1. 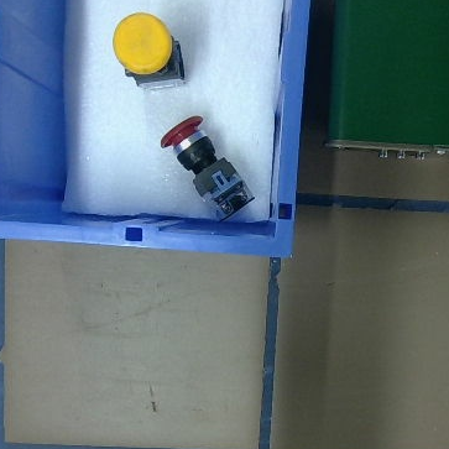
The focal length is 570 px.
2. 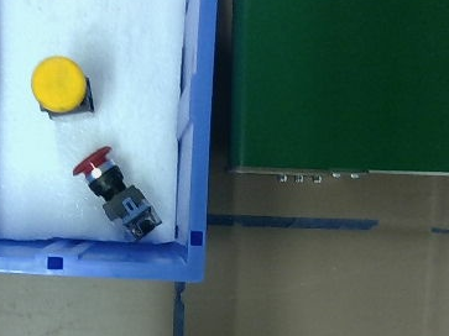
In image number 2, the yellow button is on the left.
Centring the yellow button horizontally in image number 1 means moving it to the right.
